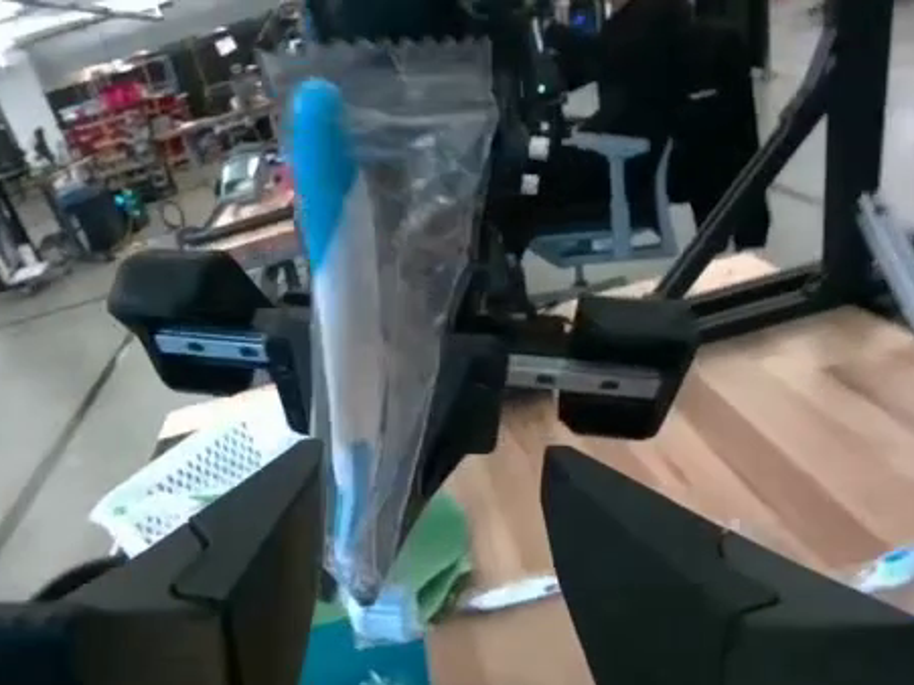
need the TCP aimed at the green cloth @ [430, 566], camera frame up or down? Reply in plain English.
Should be down.

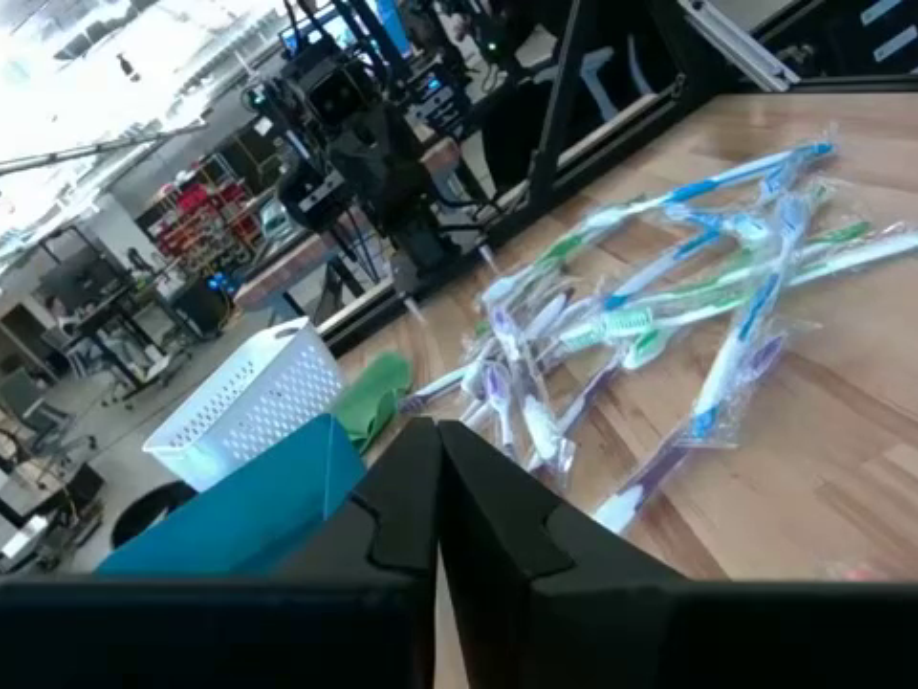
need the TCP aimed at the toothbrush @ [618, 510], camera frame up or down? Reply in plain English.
Should be down.

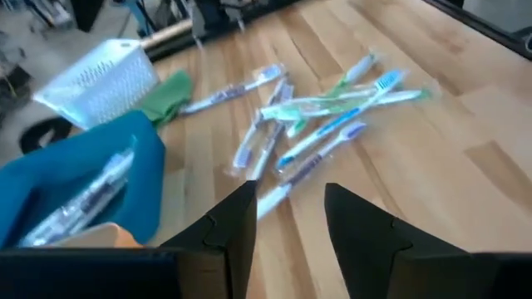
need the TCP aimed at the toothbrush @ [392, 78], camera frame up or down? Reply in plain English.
Should be up.

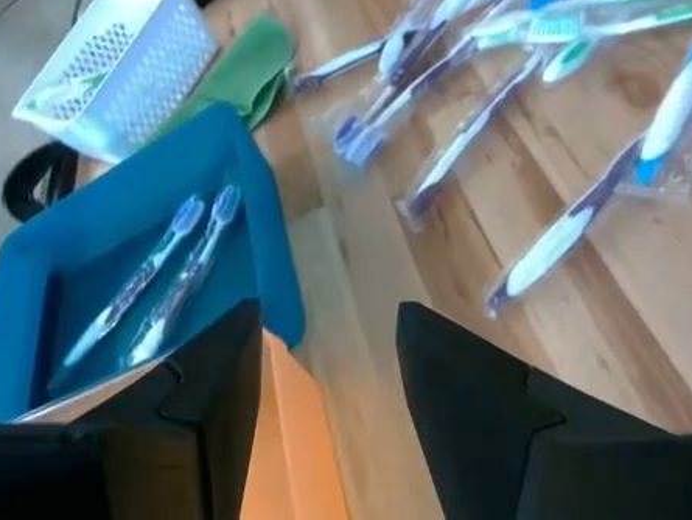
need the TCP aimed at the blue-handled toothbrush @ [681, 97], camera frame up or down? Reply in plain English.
Should be up.

